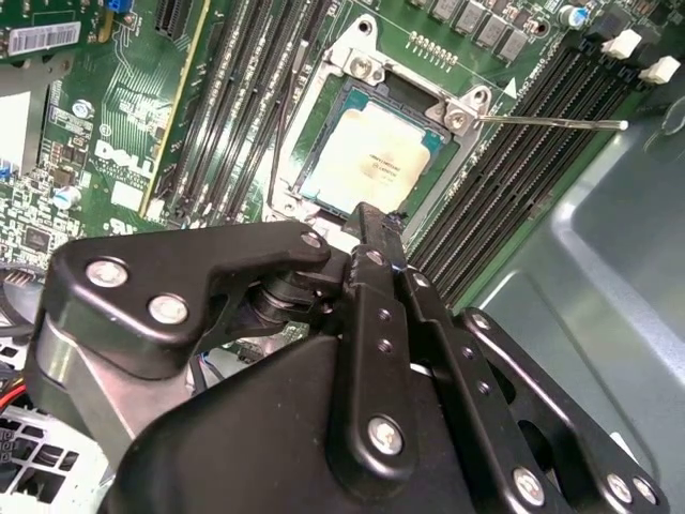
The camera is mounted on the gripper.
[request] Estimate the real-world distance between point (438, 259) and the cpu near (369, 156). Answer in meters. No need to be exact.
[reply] That's roughly 0.07 meters.
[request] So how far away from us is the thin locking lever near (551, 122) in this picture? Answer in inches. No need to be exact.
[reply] About 5 inches.
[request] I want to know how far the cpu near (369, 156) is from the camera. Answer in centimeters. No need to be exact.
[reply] Depth: 18 centimeters.
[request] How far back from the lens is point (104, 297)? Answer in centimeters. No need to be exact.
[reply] Roughly 6 centimeters from the viewpoint.
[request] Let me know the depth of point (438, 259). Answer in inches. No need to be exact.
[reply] Point (438, 259) sits about 9 inches away.
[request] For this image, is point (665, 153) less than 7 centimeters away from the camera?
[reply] No.
